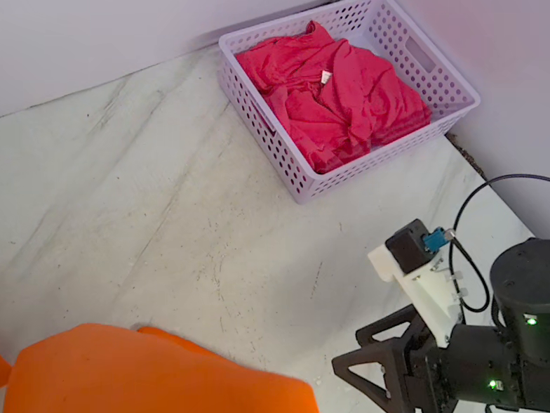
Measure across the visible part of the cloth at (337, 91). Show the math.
Real size ~ 20.9 cm
Opposite edges: (299, 36), (375, 146)
Apparent size = sqrt((375 - 299)**2 + (146 - 36)**2) = 134 px
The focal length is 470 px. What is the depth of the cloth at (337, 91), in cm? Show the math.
Depth = focal length * real size / apparent size = 470 * 20.9 / 134 = 73.3 cm
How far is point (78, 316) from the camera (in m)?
0.543
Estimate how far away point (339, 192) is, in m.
0.700
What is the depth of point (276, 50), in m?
0.742
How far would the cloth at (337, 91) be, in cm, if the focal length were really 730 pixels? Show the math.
Depth = focal length * real size / apparent size = 730 * 20.9 / 134 = 113.9 cm
